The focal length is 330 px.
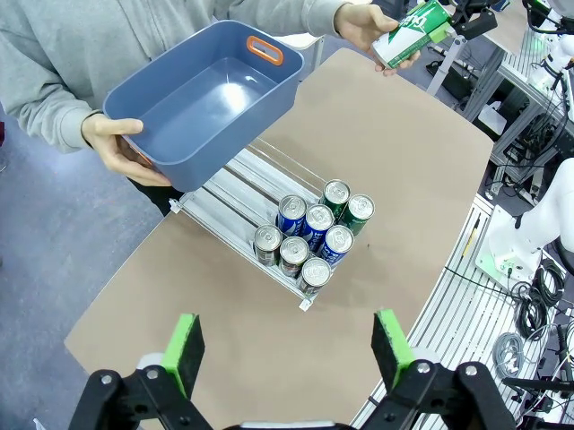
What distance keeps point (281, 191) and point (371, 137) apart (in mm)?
298

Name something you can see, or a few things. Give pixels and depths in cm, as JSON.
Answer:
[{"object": "dispenser", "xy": [235, 200], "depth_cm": 73.0}]

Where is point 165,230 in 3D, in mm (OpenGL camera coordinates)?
(-278, -31, -695)

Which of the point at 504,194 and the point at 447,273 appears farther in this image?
the point at 504,194

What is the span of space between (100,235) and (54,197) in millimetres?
469

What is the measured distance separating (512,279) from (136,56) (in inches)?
44.82

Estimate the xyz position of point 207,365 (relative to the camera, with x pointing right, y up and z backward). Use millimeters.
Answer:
(-164, -300, -594)

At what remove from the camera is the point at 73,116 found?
16.44 inches

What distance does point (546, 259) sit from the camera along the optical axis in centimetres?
86.9

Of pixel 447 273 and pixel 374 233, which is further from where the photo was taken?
pixel 447 273

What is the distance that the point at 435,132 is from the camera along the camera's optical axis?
865mm

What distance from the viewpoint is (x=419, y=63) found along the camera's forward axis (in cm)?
230.6

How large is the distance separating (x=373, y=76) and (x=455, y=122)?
0.971 feet

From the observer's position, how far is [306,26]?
52.9 cm

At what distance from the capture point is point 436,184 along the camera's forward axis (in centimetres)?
79.3

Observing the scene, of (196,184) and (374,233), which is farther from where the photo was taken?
(374,233)

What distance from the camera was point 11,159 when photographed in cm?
170.8

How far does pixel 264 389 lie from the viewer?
0.583 m
